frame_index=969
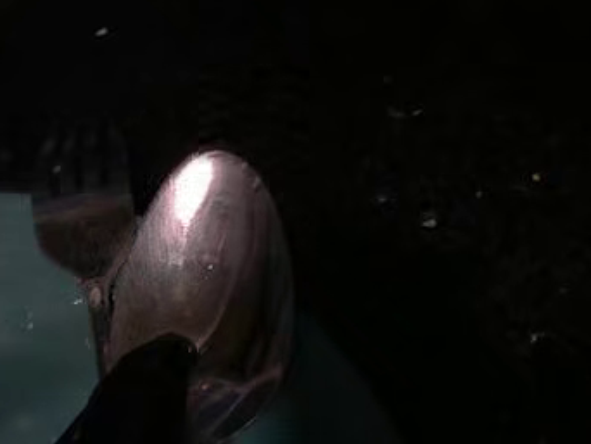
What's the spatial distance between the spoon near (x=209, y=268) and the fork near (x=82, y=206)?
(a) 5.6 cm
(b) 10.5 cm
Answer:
(a) 5.6 cm
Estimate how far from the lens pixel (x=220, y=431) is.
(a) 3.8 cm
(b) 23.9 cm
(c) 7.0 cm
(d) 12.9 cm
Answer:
(d) 12.9 cm
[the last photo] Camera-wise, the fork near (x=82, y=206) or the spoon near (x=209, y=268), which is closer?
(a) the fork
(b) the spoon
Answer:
(b) the spoon
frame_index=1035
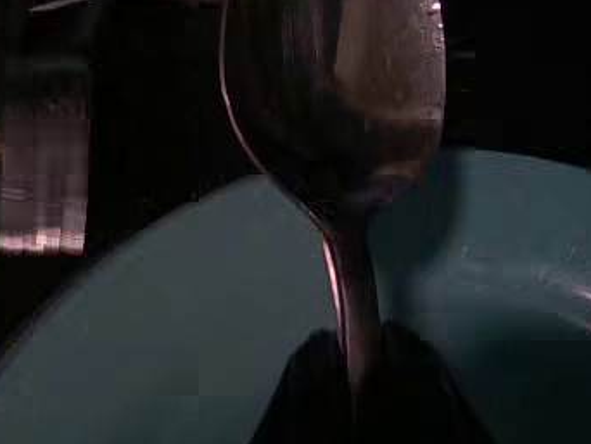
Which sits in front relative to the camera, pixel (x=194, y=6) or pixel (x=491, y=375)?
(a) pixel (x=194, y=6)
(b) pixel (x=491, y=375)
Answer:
(b) pixel (x=491, y=375)
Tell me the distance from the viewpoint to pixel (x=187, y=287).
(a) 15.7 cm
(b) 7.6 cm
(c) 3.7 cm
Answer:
(a) 15.7 cm
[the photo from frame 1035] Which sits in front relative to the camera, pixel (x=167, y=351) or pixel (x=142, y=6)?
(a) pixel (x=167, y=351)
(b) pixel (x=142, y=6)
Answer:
(a) pixel (x=167, y=351)
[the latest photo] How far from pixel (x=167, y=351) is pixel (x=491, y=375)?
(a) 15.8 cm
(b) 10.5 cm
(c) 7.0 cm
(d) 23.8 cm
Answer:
(c) 7.0 cm
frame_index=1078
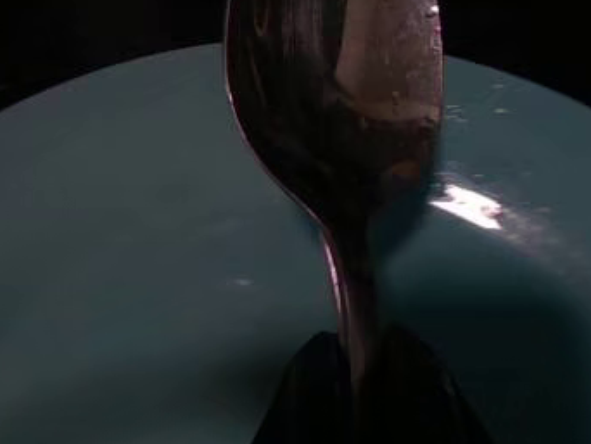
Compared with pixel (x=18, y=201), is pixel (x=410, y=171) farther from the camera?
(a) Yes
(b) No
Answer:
(b) No
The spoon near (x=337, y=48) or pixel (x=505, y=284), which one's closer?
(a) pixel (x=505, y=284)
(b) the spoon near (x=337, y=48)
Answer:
(b) the spoon near (x=337, y=48)
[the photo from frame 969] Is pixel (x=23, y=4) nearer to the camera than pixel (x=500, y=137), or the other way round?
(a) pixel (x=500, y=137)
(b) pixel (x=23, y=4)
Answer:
(a) pixel (x=500, y=137)
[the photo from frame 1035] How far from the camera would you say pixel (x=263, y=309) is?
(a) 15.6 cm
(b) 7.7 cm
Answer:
(a) 15.6 cm
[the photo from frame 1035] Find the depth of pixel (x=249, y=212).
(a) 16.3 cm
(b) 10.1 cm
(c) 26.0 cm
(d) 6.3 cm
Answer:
(a) 16.3 cm
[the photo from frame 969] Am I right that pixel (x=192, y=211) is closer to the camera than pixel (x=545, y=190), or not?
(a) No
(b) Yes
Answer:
(b) Yes
